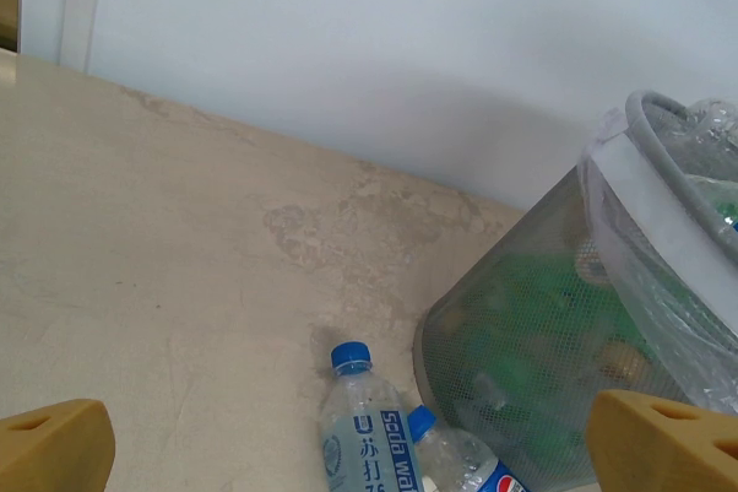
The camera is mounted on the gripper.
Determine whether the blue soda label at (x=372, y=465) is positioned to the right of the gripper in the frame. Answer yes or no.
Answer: yes
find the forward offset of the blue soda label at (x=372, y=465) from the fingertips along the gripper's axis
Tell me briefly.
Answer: The blue soda label at (x=372, y=465) is 15.2 centimetres ahead.
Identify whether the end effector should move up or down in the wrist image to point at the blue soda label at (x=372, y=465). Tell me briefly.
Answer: In the picture, down.
